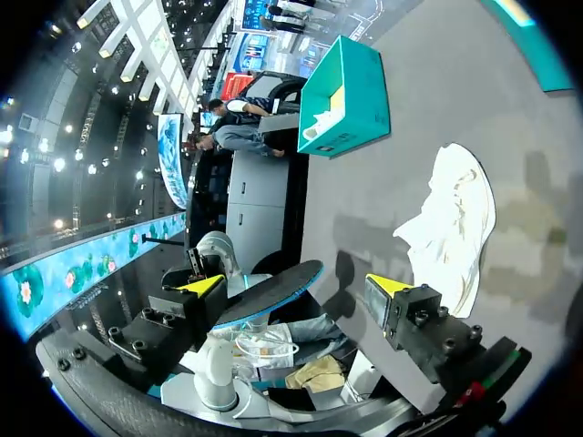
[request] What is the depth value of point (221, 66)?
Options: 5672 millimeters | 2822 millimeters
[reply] 5672 millimeters
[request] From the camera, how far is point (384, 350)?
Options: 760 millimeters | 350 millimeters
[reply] 350 millimeters
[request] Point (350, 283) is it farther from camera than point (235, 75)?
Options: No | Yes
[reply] No
